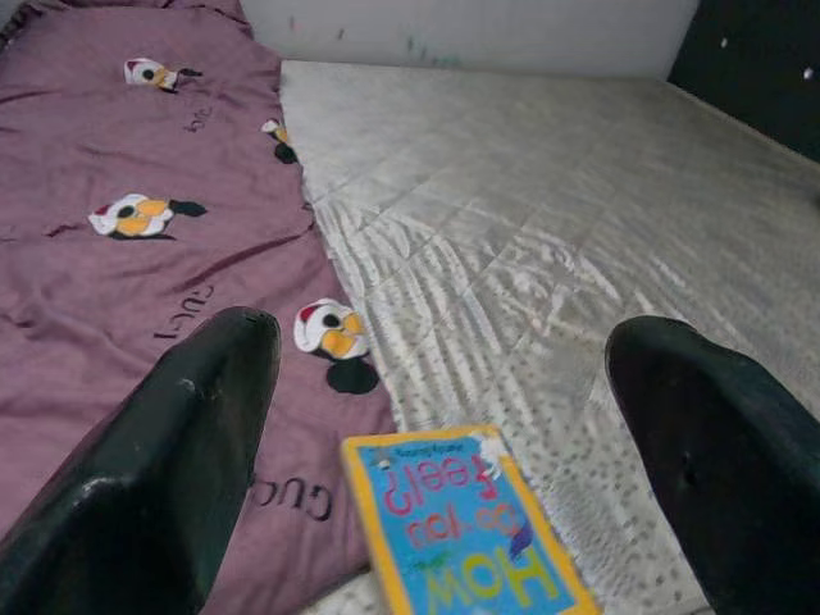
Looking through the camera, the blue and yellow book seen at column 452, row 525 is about 40 cm away.
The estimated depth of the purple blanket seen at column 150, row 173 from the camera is 75 cm.
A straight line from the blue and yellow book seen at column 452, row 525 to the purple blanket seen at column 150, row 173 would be 64 cm long.
